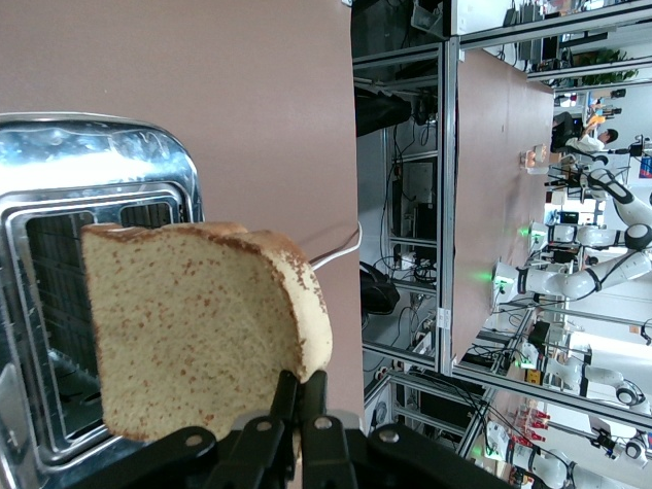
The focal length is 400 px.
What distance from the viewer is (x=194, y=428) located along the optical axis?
11.2 centimetres

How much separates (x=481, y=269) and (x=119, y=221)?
1606 mm

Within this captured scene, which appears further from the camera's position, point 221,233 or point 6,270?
point 6,270

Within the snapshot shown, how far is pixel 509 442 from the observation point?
204.3 centimetres

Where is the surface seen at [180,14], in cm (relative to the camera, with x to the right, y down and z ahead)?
(-16.9, -26.8, 46.3)

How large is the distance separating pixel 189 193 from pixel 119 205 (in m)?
0.05

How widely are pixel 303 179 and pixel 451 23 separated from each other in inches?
34.54

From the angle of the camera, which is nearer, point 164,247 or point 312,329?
point 312,329

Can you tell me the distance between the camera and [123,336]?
190 millimetres

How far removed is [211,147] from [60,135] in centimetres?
30.5

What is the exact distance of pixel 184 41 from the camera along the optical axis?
1.545ft

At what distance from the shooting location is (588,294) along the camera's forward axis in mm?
1663

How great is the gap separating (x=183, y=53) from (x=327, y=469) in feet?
1.65

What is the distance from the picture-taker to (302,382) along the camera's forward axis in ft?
0.49

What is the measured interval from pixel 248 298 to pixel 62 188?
143 mm

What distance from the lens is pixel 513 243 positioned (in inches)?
83.92

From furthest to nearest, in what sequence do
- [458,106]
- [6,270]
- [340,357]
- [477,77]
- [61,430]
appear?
1. [477,77]
2. [458,106]
3. [340,357]
4. [61,430]
5. [6,270]

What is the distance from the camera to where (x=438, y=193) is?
1.33 metres

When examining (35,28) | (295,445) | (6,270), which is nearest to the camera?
(295,445)

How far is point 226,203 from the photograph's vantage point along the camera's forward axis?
1.784ft

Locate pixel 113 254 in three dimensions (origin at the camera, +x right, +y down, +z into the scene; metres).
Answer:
(-0.101, 0.005, 0.189)

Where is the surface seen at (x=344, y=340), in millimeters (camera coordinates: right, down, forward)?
(38, 197, 819)

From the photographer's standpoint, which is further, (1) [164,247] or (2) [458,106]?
(2) [458,106]
